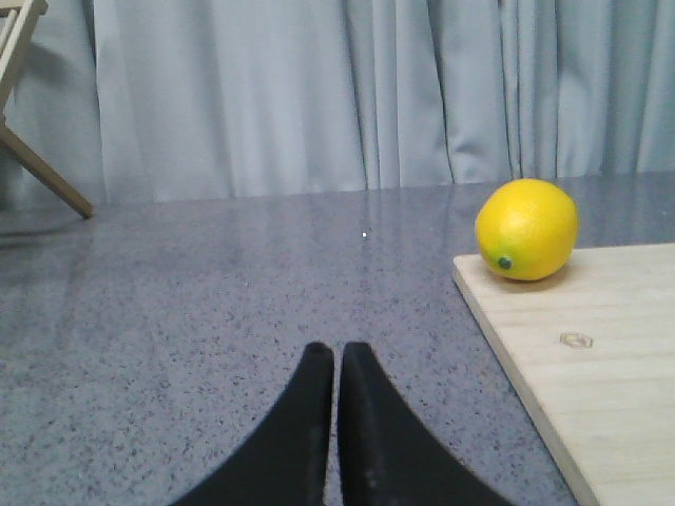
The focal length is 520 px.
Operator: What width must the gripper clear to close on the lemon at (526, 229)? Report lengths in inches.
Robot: around 2.7 inches
